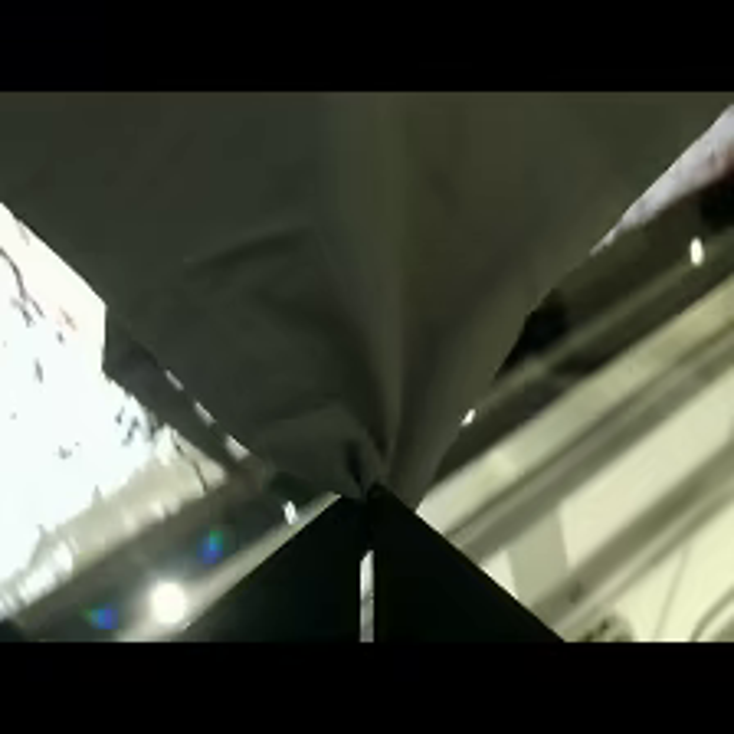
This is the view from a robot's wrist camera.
distance camera to point (561,555) (m) = 0.388
point (250,555) depth (m) = 0.353
point (257,506) z-depth (m) = 0.350
distance from camera to point (604,450) (m) = 0.392
